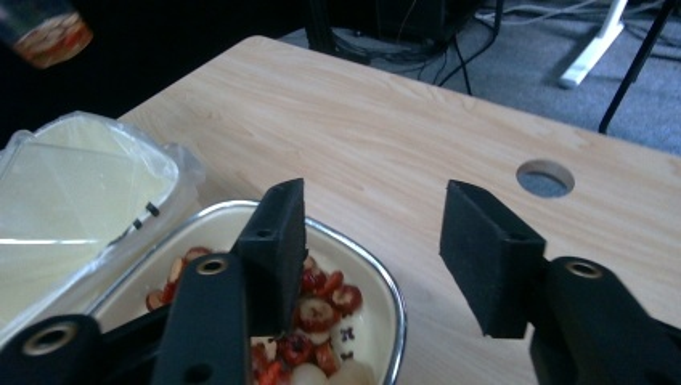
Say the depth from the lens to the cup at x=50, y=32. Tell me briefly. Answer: Roughly 0.249 metres from the viewpoint.
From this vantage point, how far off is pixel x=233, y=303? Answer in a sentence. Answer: I'd say 0.060 metres.
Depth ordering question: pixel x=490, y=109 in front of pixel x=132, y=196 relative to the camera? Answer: no
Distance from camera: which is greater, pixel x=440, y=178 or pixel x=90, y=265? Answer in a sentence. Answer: Pixel x=440, y=178 is farther.
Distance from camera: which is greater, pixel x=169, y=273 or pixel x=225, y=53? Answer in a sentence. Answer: Pixel x=225, y=53 is further away.
